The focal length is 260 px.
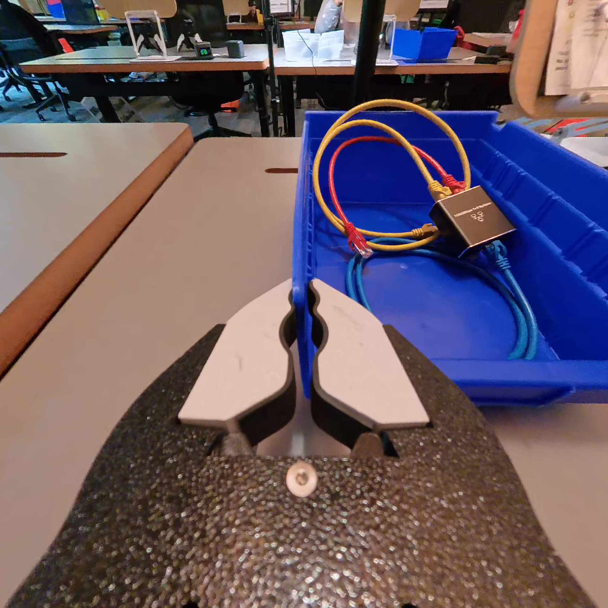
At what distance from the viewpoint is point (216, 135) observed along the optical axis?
224.0cm

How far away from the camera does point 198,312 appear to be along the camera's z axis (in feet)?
0.754

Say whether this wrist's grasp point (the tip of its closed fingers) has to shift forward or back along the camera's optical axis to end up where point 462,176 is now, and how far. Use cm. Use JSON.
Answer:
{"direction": "forward", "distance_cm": 17.0}

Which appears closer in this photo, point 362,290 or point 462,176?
point 362,290

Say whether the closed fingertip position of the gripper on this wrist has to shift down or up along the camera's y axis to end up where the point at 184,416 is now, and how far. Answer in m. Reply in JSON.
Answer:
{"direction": "down", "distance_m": 0.039}

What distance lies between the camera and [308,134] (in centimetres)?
28.0

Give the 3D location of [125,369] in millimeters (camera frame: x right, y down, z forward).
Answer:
(-135, 49, 193)

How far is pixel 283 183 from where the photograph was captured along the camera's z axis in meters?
0.397

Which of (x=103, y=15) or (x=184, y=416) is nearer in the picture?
(x=184, y=416)

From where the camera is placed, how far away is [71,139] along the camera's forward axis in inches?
18.04

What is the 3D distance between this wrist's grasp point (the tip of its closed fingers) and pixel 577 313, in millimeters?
202

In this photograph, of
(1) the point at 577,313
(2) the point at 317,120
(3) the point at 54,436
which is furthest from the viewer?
(2) the point at 317,120

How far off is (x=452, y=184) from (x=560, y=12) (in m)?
0.247

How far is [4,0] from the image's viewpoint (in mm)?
2396

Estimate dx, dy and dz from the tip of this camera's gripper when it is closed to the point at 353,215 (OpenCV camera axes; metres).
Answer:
(0.065, -0.104, 0.185)

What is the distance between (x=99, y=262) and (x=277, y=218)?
20.5 cm

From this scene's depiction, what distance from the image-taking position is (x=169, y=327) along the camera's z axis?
21.8 cm

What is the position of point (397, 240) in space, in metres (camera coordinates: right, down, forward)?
(0.103, -0.070, 0.280)

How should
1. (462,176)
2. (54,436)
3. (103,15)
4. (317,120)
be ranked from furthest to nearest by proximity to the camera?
(103,15) > (462,176) > (317,120) > (54,436)

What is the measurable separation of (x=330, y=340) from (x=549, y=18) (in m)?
0.473

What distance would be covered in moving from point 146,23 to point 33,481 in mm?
2066

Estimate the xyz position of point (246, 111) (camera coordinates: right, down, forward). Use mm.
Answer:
(-683, -2296, 3050)

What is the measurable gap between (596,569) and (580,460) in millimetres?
52

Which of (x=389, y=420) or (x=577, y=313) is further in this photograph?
(x=577, y=313)

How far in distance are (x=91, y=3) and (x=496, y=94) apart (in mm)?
5104

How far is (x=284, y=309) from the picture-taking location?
0.101m

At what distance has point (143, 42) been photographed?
147.1 cm
